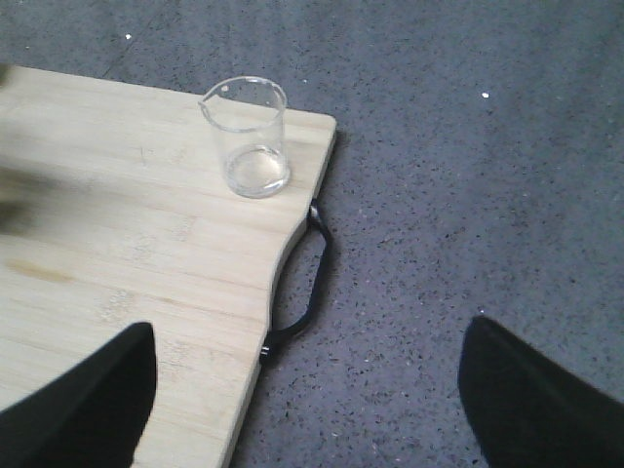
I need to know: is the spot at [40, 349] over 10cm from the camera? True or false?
true
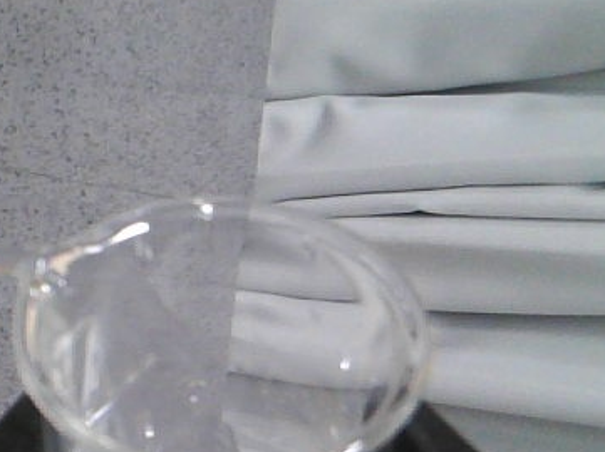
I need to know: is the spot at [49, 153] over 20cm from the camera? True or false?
true
